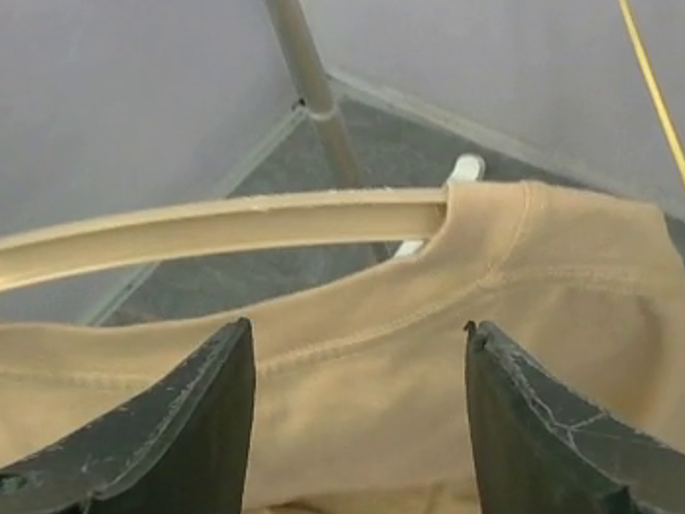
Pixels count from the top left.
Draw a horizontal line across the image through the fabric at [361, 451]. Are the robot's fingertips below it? no
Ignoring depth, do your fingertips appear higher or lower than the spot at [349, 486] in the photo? higher
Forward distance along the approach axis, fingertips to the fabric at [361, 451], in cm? 4.4 cm
